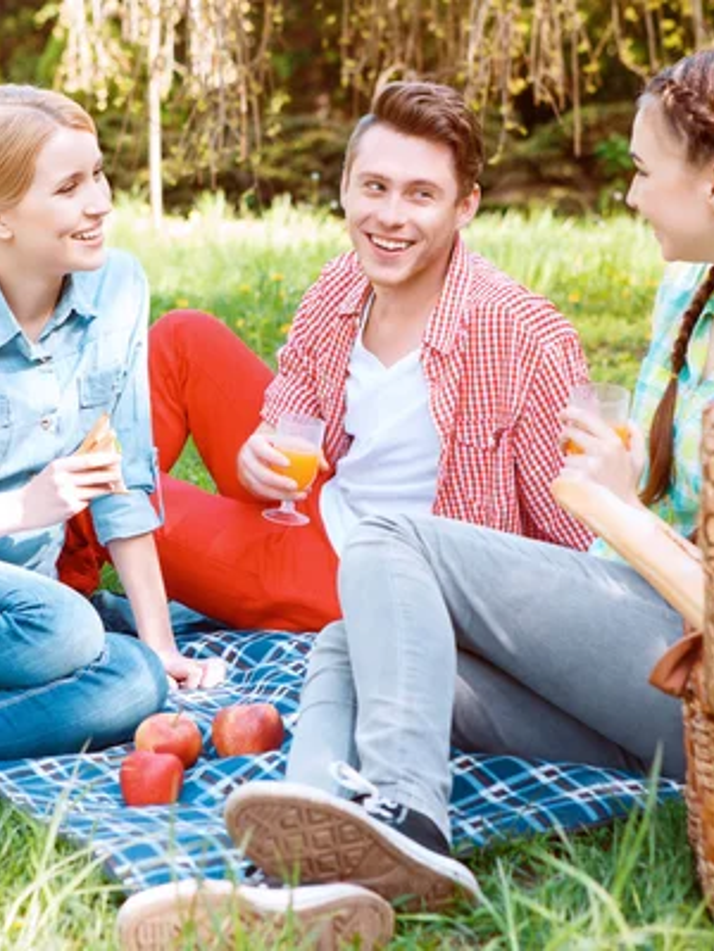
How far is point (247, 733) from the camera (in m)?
2.72
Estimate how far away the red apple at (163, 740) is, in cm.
265.0
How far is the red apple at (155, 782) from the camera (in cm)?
250.0
